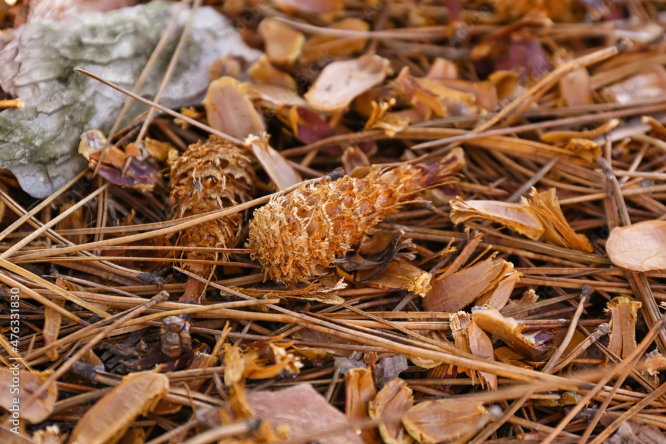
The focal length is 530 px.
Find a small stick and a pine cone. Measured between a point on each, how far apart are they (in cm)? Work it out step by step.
Small stick: pixel (93, 343), depth ~ 10.7 cm
Pine cone: pixel (335, 216), depth ~ 11.6 cm
Offset in the image plane ~ 5.6 cm
Depth offset = 11.6 - 10.7 = 0.9 cm
Straight-line distance = sqrt(offset in the image plane**2 + depth offset**2) = sqrt(5.6**2 + 0.9**2) = 5.7 cm
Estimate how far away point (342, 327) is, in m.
0.115
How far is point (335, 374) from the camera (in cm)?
10.9
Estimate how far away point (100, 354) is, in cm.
11.2
